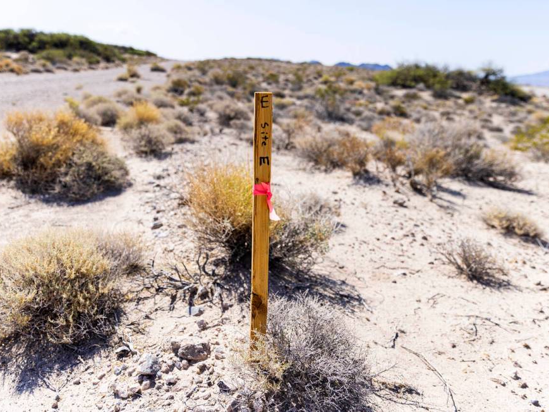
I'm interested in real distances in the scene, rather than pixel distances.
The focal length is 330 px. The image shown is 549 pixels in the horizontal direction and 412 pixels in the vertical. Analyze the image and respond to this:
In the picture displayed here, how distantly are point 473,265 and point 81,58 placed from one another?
36887 mm

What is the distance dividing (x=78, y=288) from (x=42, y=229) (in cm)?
169

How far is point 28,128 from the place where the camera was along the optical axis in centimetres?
541

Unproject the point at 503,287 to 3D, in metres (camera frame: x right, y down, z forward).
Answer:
(2.74, 0.98, 4.00)

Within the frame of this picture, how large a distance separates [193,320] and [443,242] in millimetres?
3816

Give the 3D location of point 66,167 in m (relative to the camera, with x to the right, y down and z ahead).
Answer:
(-3.37, -0.62, 5.33)

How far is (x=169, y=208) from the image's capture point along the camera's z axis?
4.87m

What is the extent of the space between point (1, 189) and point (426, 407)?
6.19m

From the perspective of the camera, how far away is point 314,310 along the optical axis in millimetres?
2447

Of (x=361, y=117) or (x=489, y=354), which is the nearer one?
(x=489, y=354)

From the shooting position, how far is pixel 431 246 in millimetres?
4824

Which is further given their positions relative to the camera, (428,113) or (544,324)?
(428,113)

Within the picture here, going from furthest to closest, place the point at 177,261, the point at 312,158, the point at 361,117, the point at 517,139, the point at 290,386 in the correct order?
the point at 361,117, the point at 517,139, the point at 312,158, the point at 177,261, the point at 290,386

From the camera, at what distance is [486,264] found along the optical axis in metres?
4.22

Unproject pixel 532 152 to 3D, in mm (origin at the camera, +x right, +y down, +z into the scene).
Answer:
(8298, -1716, 10746)

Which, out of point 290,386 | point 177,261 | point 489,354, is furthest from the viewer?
point 177,261

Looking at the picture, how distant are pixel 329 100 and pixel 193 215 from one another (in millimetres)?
12925

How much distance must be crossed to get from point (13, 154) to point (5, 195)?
78 cm

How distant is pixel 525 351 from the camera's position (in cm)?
298

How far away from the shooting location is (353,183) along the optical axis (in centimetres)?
676

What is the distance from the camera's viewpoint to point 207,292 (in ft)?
10.4

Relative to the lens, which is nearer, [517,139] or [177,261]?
[177,261]

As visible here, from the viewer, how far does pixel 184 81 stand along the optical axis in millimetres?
18785
